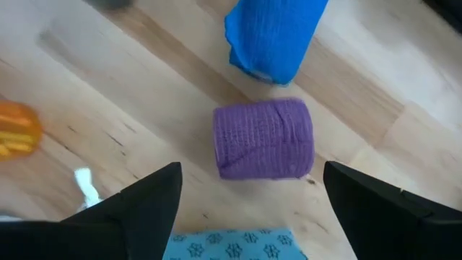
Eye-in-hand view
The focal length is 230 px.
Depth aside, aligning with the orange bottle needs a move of 155mm left and 6mm up.
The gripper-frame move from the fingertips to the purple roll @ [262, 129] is 3mm right, 14mm up and 18mm forward.
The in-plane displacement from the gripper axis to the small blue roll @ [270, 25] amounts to 7mm right and 64mm up.
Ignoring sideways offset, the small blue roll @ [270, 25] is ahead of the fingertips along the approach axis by 36mm.
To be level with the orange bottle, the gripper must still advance 50mm.
